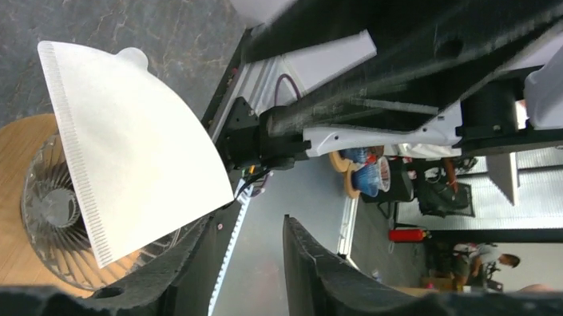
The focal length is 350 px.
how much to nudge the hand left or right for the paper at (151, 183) Left: 5.7 cm.
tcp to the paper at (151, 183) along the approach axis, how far 4.7 cm.
